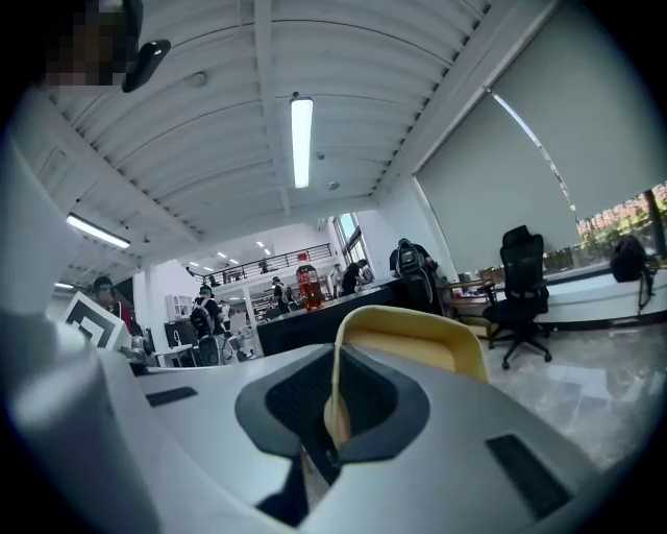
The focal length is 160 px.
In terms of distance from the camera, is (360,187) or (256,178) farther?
(360,187)

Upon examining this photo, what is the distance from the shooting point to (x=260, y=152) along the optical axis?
152.1 centimetres

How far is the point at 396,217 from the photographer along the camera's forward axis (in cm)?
277.3

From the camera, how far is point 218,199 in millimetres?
1945

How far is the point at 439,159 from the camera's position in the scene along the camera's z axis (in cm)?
171.8

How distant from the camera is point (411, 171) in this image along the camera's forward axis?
2171 millimetres

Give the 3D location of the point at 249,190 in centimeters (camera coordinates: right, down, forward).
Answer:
(-129.8, -114.6, 205.1)

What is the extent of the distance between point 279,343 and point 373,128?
2.431 m

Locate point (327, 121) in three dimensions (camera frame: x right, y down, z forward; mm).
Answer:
(-94, -1635, 1396)

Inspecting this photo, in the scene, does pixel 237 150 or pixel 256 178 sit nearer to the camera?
pixel 237 150

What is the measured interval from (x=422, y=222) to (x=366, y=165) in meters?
1.305

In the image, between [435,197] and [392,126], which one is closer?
[392,126]

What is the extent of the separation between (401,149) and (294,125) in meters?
1.762

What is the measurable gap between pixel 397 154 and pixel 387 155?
0.171 m

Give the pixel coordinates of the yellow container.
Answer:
(417, 339)

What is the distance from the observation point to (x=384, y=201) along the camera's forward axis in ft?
9.837

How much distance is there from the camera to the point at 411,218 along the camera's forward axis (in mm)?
2429

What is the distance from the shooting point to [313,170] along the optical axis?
2.124m
